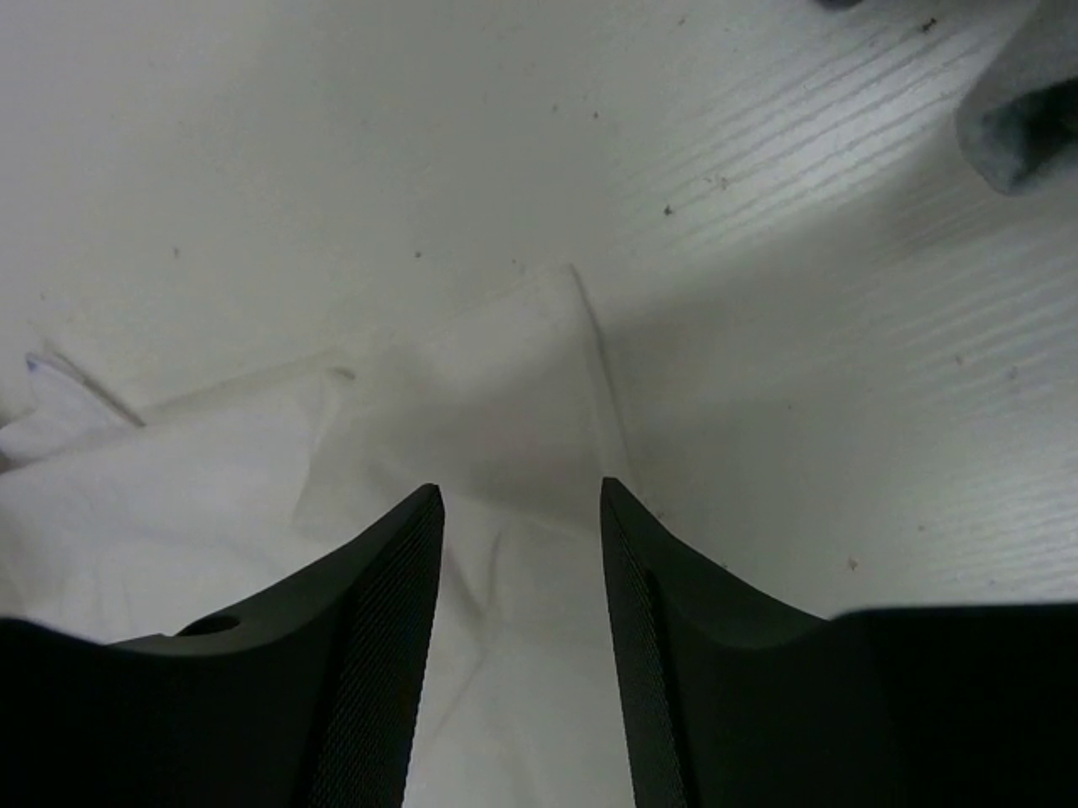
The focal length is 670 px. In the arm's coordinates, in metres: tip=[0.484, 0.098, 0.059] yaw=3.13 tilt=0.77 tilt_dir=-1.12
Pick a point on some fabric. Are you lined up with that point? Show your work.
Fabric: at (489, 404)
Spot straight below the gripper: (574, 457)
Offset right in the picture ≈ -0.025 m
Offset up in the picture ≈ 0.014 m
Picture right, in the arm's axes = (cos(yaw), sin(yaw)) = (cos(3.13), sin(3.13)) = (-1.000, 0.012)
Picture up, in the arm's axes = (-sin(yaw), cos(yaw)) = (-0.012, -1.000)
Move = offset right × picture right + offset up × picture up = -0.025 × (-1.000, 0.012) + 0.014 × (-0.012, -1.000) = (0.025, -0.014) m
Goal = tip + move = (0.484, 0.098) + (0.025, -0.014) = (0.509, 0.084) m
Length of the move = √(0.025² + (-0.014)²) = 0.029 m
Lined up (within 0.02 m)? 0.029 ≥ 0.02, so no
